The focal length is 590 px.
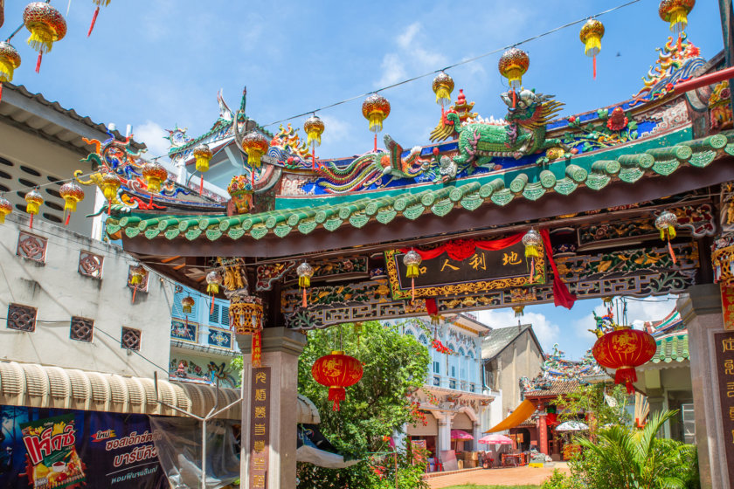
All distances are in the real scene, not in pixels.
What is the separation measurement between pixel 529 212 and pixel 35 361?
372 inches

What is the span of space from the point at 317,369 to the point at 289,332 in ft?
2.43

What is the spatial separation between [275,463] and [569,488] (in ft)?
24.4

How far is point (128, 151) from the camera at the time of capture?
783cm

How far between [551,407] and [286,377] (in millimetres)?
28579

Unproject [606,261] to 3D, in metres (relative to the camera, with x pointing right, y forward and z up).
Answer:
(2.73, 6.75, -0.19)

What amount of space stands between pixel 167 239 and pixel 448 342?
86.8ft

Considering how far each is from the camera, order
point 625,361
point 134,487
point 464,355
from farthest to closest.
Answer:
point 464,355, point 134,487, point 625,361

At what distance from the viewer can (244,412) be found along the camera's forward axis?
25.7ft

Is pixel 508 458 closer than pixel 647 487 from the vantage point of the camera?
No

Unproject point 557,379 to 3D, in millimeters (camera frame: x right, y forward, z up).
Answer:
(10031, 31312, -7125)

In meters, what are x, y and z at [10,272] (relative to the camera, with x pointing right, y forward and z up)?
(-6.48, 10.77, -0.50)

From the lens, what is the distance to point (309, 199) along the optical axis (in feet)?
26.8

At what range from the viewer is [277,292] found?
8398 mm

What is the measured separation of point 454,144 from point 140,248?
13.6ft

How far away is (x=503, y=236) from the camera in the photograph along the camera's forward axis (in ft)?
22.6

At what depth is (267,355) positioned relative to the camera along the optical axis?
26.2 feet

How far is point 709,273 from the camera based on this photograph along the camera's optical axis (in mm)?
6207

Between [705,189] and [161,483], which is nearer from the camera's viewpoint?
[705,189]

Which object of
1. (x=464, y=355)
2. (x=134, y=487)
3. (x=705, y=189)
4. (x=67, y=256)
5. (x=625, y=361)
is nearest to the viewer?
(x=705, y=189)

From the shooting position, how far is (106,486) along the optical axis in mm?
9531

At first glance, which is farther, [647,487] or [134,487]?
[134,487]

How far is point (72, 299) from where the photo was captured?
11828mm
